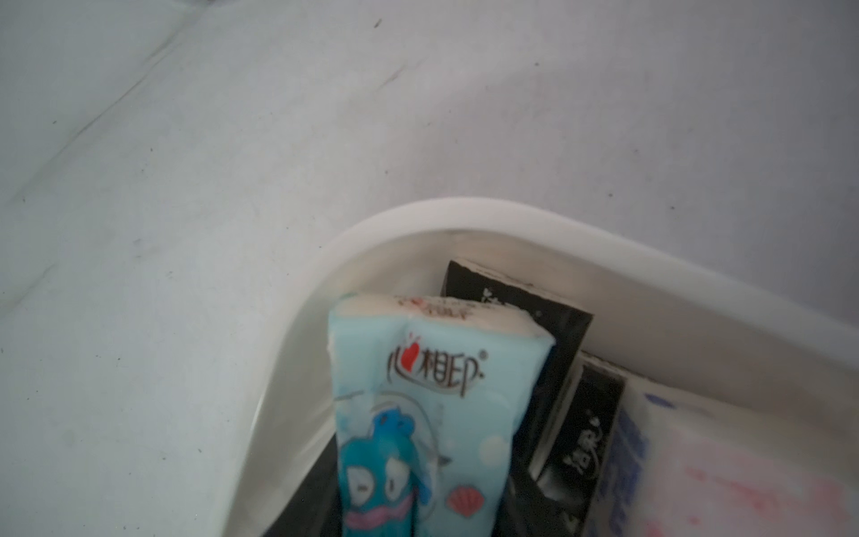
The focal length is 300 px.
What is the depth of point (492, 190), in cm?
11.9
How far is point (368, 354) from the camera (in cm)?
6.4
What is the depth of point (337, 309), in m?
0.07
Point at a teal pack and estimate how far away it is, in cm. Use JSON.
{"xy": [436, 364], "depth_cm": 6.3}
